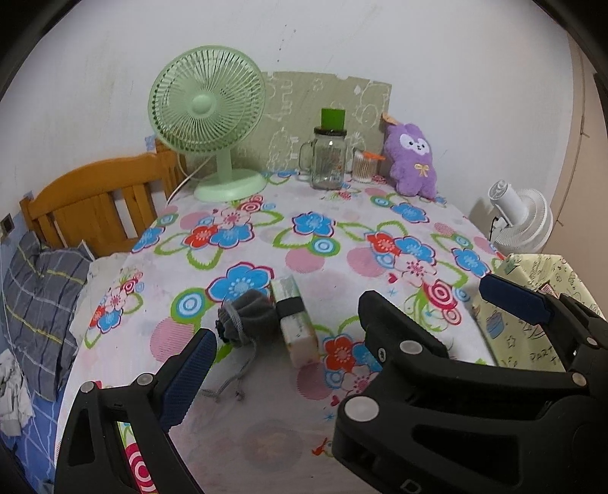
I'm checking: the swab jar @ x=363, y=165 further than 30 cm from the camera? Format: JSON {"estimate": true}
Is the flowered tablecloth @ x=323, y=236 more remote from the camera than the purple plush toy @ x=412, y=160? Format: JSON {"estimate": false}
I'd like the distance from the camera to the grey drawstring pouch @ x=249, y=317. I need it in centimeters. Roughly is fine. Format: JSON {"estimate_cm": 20}
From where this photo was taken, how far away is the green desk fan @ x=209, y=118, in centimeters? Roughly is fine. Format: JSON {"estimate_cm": 31}
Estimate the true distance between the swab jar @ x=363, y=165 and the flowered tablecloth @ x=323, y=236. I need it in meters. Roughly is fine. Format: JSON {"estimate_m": 0.29}
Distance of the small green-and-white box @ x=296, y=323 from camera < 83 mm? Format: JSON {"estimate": false}
